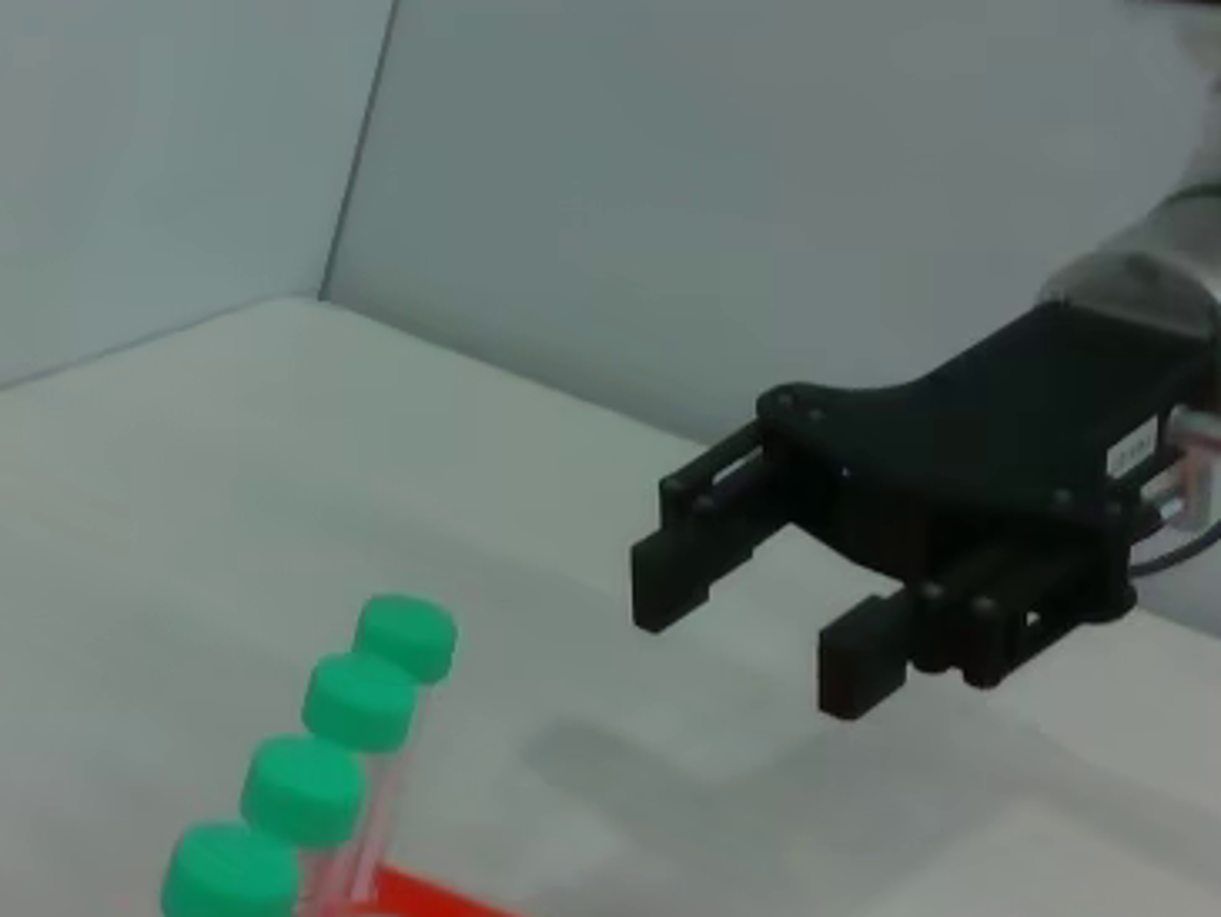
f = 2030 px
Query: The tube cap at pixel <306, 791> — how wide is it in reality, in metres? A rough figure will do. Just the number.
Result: 0.02
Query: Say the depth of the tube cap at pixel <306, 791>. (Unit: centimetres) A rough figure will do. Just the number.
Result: 35
